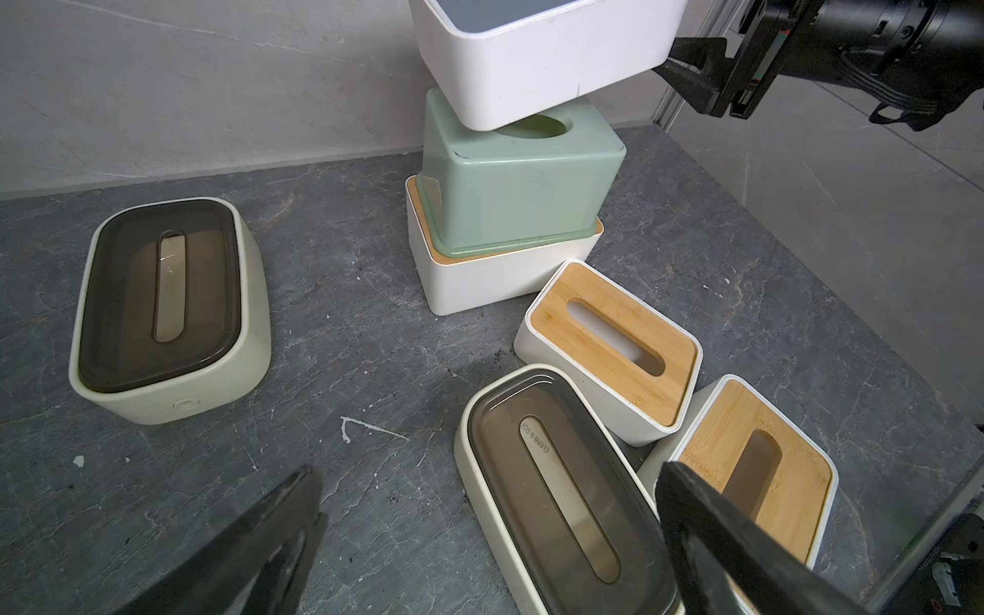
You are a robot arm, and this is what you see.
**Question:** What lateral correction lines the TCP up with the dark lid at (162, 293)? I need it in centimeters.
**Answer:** left 29.1 cm

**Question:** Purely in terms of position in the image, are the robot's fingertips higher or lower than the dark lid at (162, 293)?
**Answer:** lower

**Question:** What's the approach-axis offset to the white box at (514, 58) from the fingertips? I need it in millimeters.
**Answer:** 195 mm

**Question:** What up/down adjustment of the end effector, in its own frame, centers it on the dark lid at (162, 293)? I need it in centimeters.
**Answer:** down 4.9 cm

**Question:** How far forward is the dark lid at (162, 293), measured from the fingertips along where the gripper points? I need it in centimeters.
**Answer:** 20.9 cm

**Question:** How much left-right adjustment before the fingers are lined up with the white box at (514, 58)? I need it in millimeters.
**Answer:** right 14 mm

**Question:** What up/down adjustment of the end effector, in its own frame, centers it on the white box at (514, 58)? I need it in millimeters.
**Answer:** up 114 mm

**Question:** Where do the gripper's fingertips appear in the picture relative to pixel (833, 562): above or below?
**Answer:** above

